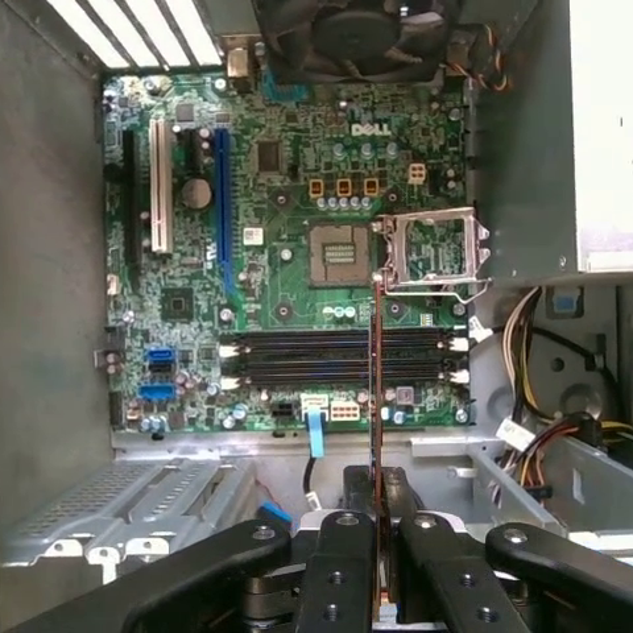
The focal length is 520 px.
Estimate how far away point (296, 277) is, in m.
0.353
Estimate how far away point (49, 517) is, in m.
0.256
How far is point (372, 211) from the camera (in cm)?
35.2
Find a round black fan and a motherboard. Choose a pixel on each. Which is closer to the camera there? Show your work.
Round black fan: at (321, 40), depth ≈ 25.6 cm
Motherboard: at (251, 187), depth ≈ 35.2 cm
Depths: 25.6 < 35.2
Closer to the camera: round black fan
